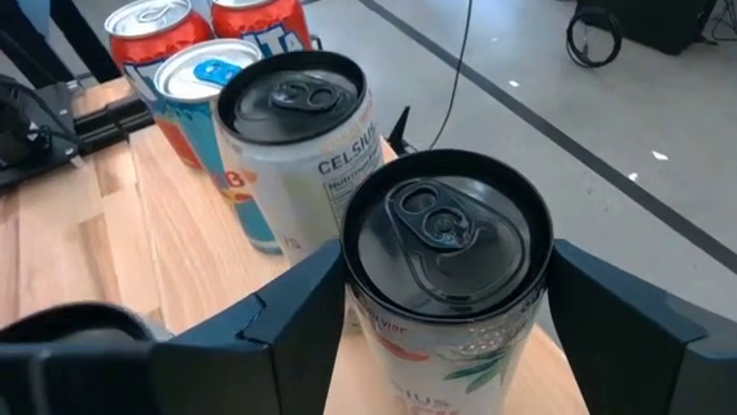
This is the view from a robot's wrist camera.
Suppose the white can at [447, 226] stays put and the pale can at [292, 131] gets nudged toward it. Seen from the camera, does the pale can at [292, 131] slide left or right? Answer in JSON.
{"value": "right"}
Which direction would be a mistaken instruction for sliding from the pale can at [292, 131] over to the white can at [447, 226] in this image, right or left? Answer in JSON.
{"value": "left"}
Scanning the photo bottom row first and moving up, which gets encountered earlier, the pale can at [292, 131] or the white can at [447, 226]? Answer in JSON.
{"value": "the white can"}
